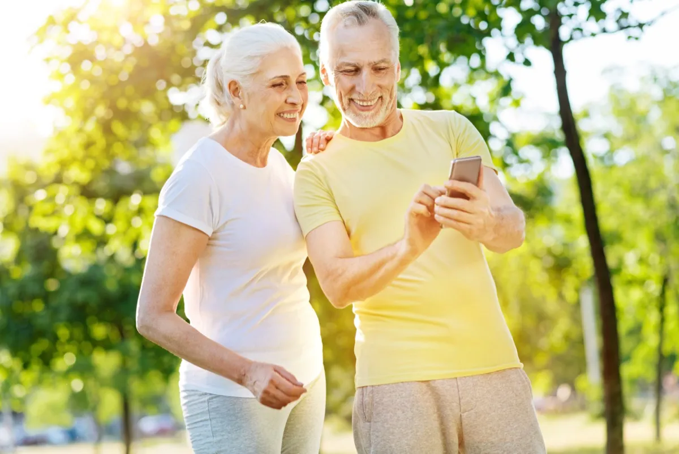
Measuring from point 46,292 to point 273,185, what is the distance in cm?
1605

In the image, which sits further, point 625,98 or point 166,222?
point 625,98

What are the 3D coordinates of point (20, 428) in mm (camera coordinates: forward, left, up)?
(70188, 26366, -16627)

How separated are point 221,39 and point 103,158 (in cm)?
247

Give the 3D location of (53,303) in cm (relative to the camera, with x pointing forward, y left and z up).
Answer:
(1744, 587, -157)

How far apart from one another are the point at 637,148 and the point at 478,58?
1088cm

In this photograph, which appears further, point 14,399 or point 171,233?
point 14,399

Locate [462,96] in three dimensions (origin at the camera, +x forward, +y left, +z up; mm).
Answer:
(10508, -1514, 1615)

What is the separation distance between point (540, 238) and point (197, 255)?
15.3 meters

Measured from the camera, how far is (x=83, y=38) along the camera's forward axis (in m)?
8.83

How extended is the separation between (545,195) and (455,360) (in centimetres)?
1042

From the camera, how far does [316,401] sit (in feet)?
10.9

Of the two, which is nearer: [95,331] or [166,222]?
[166,222]

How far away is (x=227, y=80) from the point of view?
325 cm

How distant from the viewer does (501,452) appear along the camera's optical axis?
2865 mm

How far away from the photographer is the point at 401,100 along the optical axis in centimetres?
852

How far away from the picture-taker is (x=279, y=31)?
324cm

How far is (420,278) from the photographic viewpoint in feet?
9.54

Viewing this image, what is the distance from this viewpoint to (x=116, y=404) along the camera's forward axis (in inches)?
1500

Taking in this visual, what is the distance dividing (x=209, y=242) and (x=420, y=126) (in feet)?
2.91

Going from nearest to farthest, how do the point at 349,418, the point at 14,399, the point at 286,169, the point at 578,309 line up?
the point at 286,169, the point at 14,399, the point at 349,418, the point at 578,309

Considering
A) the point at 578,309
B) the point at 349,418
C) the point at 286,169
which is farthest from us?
the point at 578,309

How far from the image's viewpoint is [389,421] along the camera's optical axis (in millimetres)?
2869
